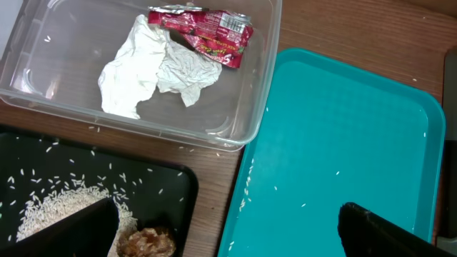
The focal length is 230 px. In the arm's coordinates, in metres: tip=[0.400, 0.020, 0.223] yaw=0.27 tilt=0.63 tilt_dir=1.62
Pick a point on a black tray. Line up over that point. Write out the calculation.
Black tray: at (159, 210)
Going straight down, the gripper lands at: (201, 178)
Error right in the image ≈ -0.054 m
Error up in the image ≈ -0.041 m
Image right, in the arm's axes = (cos(yaw), sin(yaw)) = (cos(0.27), sin(0.27)) = (0.964, 0.267)
Image up, in the arm's axes = (-sin(yaw), cos(yaw)) = (-0.267, 0.964)
Move = error right × image right + error up × image up = -0.054 × (0.964, 0.267) + (-0.041) × (-0.267, 0.964) = (-0.041, -0.054) m
New position = tip + move = (0.400, 0.020) + (-0.041, -0.054) = (0.359, -0.034) m
Length of the move = √((-0.041)² + (-0.054)²) = 0.068 m
Lined up already (within 0.02 m)? 0.068 ≥ 0.02, so no
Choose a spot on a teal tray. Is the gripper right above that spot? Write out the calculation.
Teal tray: at (345, 147)
Going straight down, the gripper lands at: (201, 178)
Error right in the image ≈ 0.215 m
Error up in the image ≈ 0.047 m
Image right, in the arm's axes = (cos(yaw), sin(yaw)) = (cos(0.27), sin(0.27)) = (0.964, 0.267)
Image up, in the arm's axes = (-sin(yaw), cos(yaw)) = (-0.267, 0.964)
Move = error right × image right + error up × image up = 0.215 × (0.964, 0.267) + 0.047 × (-0.267, 0.964) = (0.195, 0.103) m
New position = tip + move = (0.400, 0.020) + (0.195, 0.103) = (0.595, 0.123) m
Length of the move = √(0.195² + 0.103²) = 0.221 m
Lined up (within 0.02 m)? 0.221 ≥ 0.02, so no
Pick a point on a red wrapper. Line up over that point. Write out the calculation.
Red wrapper: at (216, 31)
Going straight down, the gripper lands at: (201, 178)
Error right in the image ≈ 0.012 m
Error up in the image ≈ 0.199 m
Image right, in the arm's axes = (cos(yaw), sin(yaw)) = (cos(0.27), sin(0.27)) = (0.964, 0.267)
Image up, in the arm's axes = (-sin(yaw), cos(yaw)) = (-0.267, 0.964)
Move = error right × image right + error up × image up = 0.012 × (0.964, 0.267) + 0.199 × (-0.267, 0.964) = (-0.042, 0.195) m
New position = tip + move = (0.400, 0.020) + (-0.042, 0.195) = (0.358, 0.215) m
Length of the move = √((-0.042)² + 0.195²) = 0.199 m
Lined up already (within 0.02 m)? 0.199 ≥ 0.02, so no
